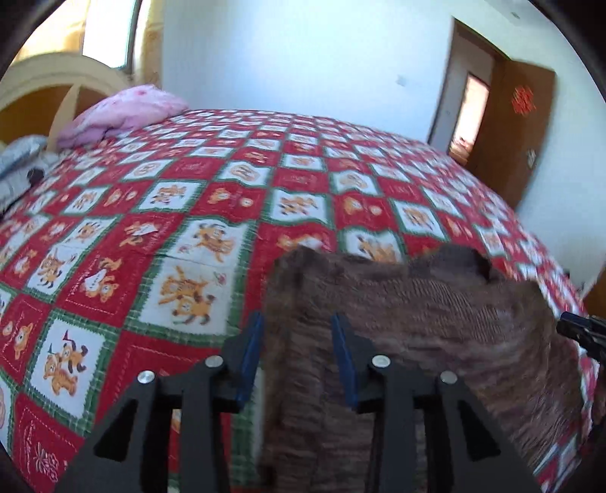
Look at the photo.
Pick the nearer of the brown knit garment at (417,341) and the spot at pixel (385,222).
The brown knit garment at (417,341)
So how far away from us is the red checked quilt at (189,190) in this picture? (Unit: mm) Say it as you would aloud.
Three hundred five millimetres
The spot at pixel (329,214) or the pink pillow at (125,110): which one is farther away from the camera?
The pink pillow at (125,110)
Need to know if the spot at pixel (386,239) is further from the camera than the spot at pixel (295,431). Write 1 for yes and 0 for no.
1
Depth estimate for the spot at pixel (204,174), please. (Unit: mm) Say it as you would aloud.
Three hundred forty-seven millimetres
